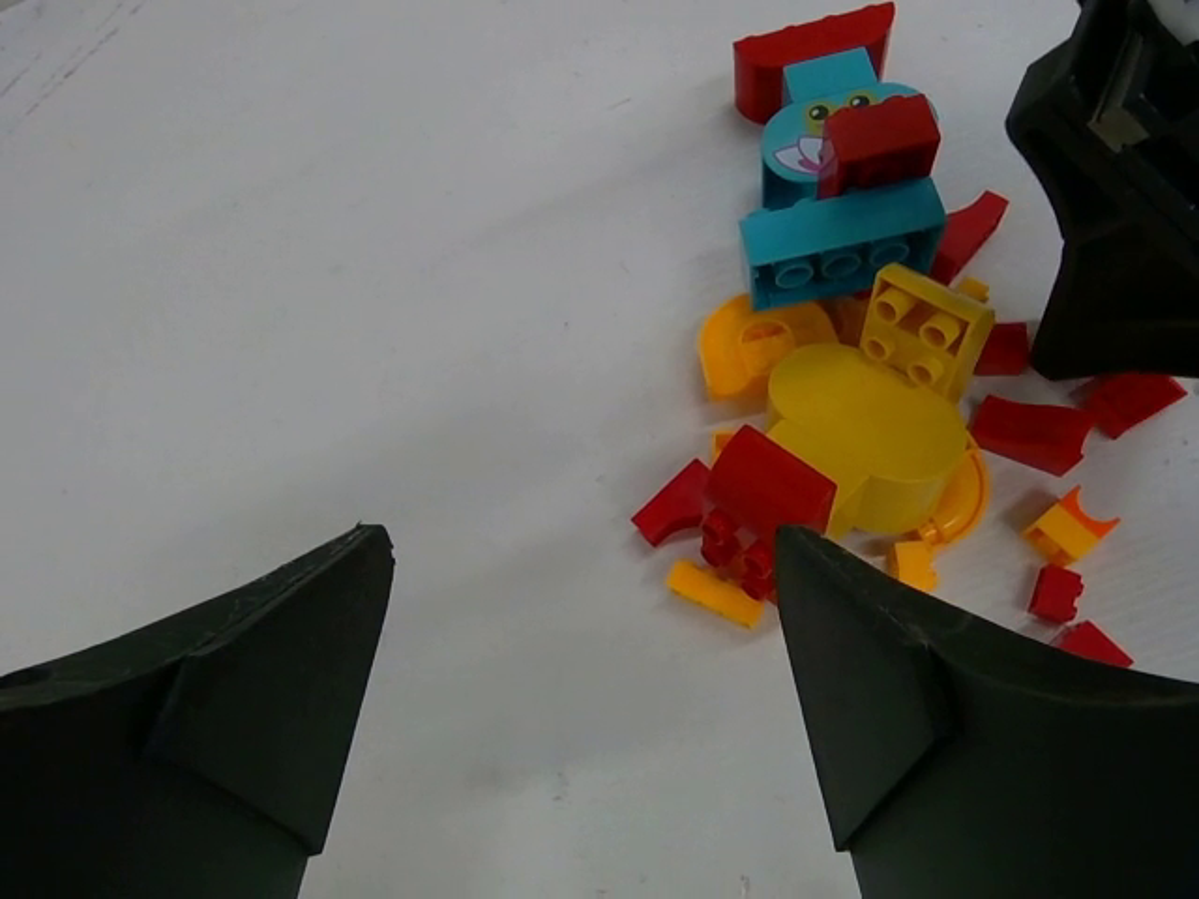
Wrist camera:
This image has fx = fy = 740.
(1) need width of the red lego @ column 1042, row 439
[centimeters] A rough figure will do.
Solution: 2
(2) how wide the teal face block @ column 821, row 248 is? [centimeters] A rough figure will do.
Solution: 3
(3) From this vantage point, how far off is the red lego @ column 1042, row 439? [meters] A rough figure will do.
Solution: 0.23
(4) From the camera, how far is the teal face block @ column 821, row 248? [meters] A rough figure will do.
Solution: 0.23
